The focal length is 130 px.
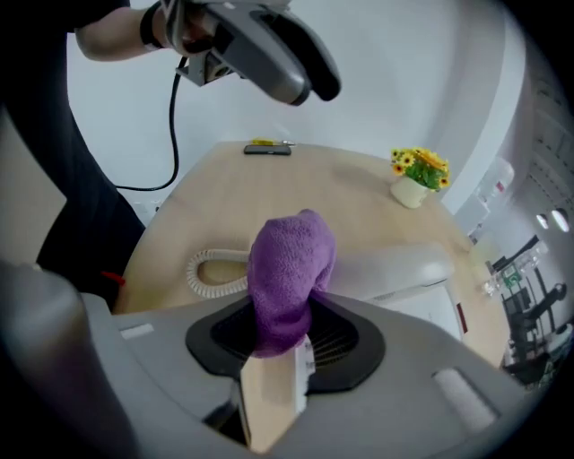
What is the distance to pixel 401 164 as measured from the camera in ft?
0.868

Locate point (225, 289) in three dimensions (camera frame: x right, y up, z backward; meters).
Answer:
(-0.072, -0.073, -0.141)

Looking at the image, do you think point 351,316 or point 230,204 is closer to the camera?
point 351,316

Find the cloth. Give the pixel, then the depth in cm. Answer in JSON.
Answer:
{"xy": [289, 273], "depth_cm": 8.6}

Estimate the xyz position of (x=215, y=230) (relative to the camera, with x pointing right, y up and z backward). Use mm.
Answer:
(-121, -8, -213)

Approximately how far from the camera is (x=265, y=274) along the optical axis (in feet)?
0.290

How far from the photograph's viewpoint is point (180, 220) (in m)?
0.219

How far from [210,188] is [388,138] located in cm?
88.8

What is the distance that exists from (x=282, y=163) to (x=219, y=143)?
1.182 ft

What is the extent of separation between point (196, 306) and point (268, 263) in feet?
0.174

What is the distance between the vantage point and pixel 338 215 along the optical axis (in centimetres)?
26.7

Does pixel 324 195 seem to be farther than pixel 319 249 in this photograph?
Yes

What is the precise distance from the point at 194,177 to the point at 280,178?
0.784 feet

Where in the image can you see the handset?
(387, 268)

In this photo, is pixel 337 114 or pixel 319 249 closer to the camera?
pixel 319 249

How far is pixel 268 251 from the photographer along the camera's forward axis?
9.2cm

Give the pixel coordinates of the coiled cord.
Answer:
(213, 272)

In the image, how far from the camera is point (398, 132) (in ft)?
1.766

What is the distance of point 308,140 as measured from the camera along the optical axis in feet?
1.916

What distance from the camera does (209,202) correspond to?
259 millimetres
